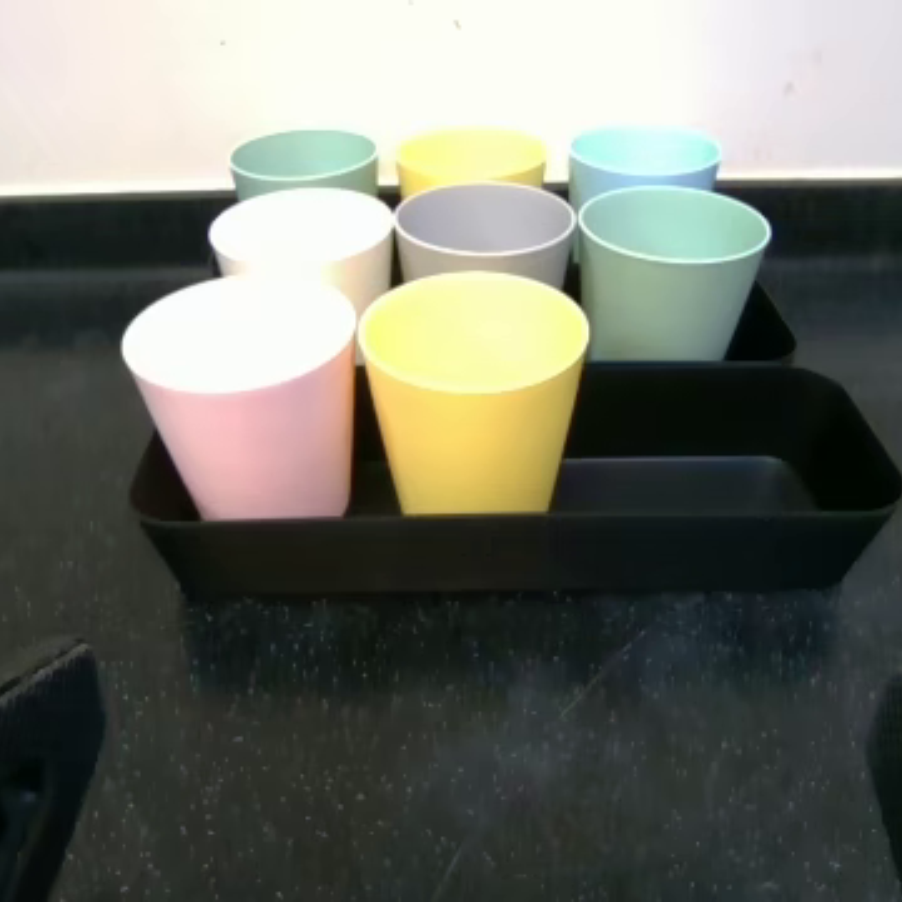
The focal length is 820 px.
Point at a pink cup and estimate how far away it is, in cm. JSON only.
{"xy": [236, 347], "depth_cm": 28.9}
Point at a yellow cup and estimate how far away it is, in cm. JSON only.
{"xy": [474, 336], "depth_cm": 29.7}
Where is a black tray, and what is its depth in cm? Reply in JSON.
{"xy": [730, 477], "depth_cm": 33.6}
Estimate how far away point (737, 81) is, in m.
0.442
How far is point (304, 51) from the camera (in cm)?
43.6
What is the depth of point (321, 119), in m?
0.457
